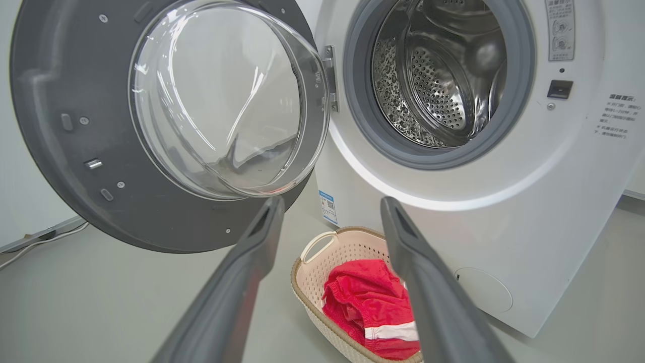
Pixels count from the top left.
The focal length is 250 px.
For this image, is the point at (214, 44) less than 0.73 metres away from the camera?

yes

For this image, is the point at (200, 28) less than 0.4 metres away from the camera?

yes

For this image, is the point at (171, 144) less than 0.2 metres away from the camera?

no

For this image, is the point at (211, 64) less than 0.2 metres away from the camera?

no

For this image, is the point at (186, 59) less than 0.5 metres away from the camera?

yes

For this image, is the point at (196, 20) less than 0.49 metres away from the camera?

yes

